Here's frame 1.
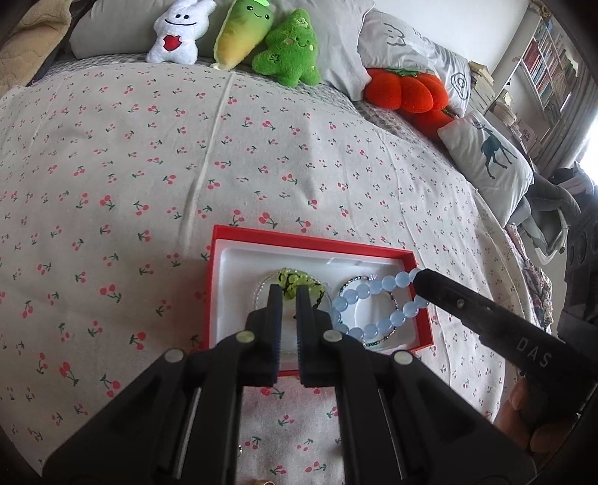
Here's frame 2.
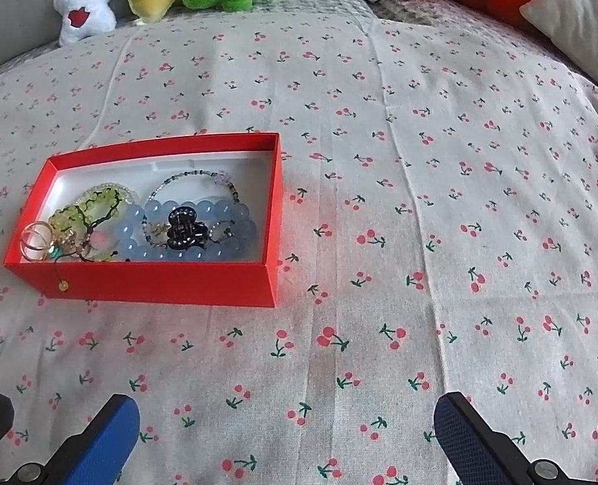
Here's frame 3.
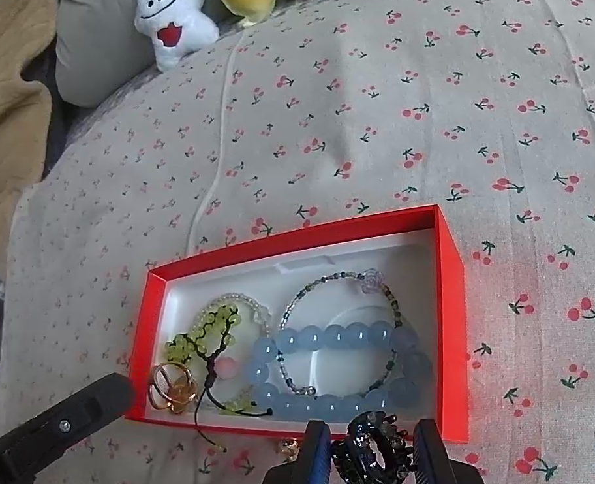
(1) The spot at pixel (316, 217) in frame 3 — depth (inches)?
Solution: Depth: 9.7 inches.
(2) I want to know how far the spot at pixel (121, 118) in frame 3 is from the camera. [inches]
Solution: Roughly 18.1 inches.
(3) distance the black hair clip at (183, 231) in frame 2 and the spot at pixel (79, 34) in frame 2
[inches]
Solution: 21.6 inches or so.
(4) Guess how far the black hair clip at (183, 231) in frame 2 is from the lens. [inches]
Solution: About 7.2 inches.
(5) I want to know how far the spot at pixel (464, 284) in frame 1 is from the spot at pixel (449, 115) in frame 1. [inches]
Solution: Estimated: 29.3 inches.
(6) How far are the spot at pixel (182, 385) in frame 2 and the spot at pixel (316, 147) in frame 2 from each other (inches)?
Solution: Straight line: 8.2 inches.
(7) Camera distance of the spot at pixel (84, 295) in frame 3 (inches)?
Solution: About 14.9 inches.
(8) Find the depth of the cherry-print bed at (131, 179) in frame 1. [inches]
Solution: About 7.2 inches from the camera.
